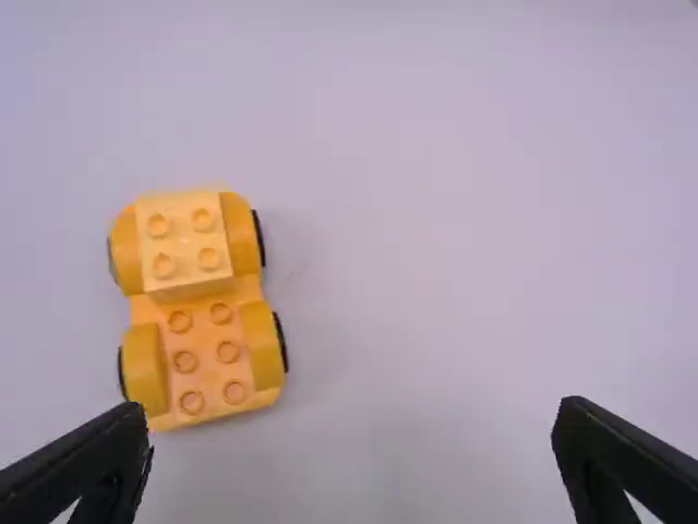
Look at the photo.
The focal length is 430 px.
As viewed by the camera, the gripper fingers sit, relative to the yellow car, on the right.
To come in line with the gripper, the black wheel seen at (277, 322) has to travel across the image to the right.
